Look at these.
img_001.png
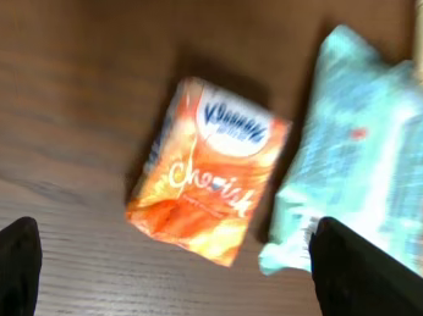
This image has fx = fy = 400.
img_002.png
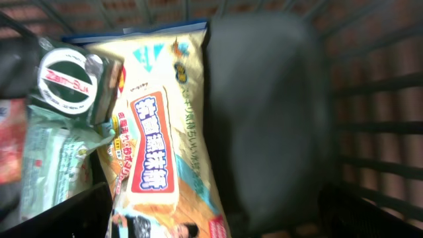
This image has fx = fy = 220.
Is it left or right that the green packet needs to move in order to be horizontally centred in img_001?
left
